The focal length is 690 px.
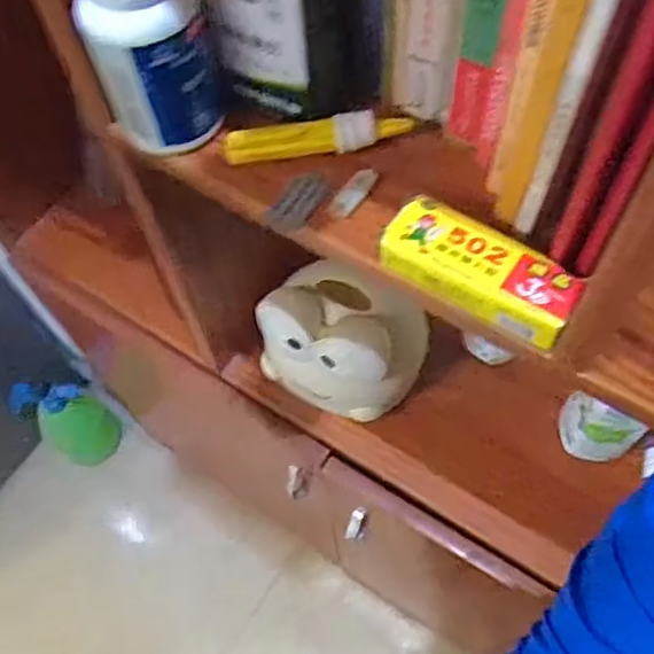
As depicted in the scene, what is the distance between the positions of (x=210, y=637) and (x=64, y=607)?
300 mm

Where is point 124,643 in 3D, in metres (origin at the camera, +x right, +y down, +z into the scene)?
(-0.398, 0.621, 1.362)

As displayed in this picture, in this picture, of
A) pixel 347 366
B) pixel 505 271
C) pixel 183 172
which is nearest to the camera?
pixel 505 271

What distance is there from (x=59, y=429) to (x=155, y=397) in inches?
7.98

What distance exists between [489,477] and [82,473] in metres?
1.009

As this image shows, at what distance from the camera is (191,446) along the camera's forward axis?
1.411 metres

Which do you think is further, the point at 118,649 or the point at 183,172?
the point at 118,649

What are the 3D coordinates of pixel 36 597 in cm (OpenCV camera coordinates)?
(-58.3, 54.2, 139.0)

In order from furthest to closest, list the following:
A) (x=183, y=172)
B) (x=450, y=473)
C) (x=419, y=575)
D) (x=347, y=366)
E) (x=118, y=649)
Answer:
(x=118, y=649) > (x=419, y=575) > (x=450, y=473) > (x=347, y=366) > (x=183, y=172)

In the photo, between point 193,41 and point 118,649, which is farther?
point 118,649

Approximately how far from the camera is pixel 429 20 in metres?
0.369

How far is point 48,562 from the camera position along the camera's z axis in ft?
4.643

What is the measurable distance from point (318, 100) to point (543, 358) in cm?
20.0

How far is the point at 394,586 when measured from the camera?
4.029 ft

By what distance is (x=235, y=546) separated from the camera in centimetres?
139.2

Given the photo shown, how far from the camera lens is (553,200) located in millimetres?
343

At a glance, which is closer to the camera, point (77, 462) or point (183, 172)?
point (183, 172)

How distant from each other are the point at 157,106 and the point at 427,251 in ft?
0.566

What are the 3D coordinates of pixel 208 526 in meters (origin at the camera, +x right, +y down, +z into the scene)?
(-0.242, 0.406, 1.411)

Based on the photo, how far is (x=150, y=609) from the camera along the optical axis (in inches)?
54.30

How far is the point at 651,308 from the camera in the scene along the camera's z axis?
35.8cm

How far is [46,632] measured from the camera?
135.9 centimetres

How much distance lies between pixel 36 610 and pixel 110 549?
182mm
